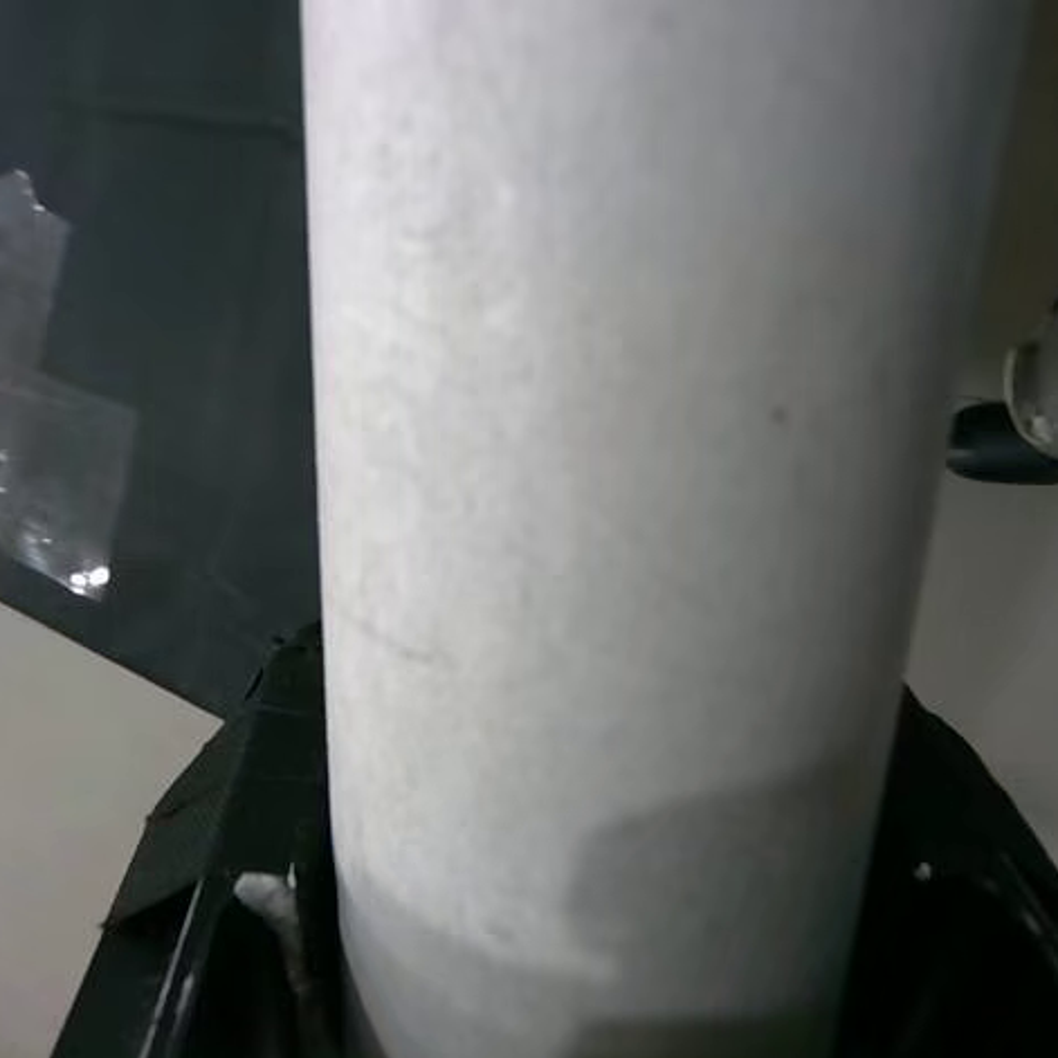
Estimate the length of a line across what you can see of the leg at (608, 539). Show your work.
True size ≈ 3.8 cm
Edges: (320, 539), (926, 539)
Size in the image = 926 - 320 = 606 px
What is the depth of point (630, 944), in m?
0.055
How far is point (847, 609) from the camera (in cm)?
5.4
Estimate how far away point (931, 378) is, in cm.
5.4
